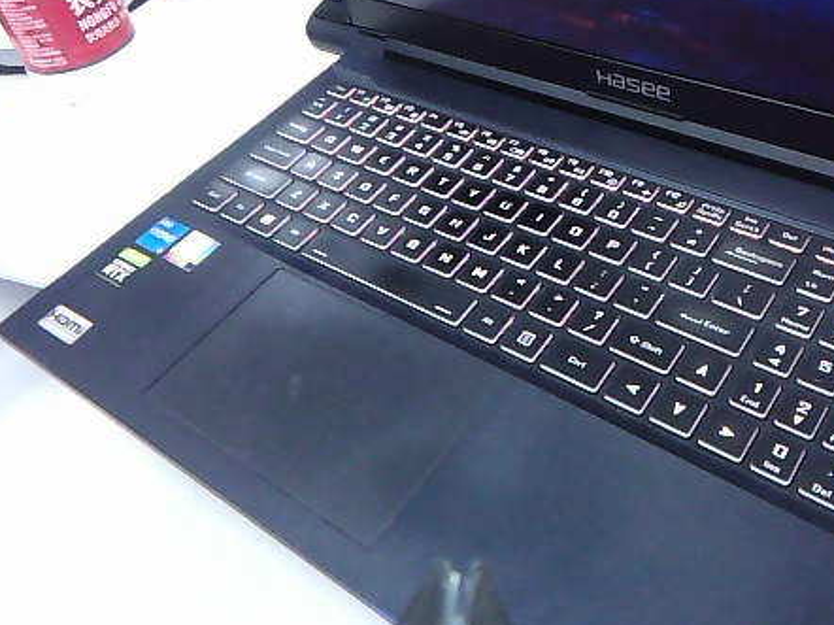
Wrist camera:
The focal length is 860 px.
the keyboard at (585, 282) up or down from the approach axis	down
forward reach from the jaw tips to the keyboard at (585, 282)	21.4 centimetres
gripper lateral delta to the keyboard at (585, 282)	2.3 centimetres to the right
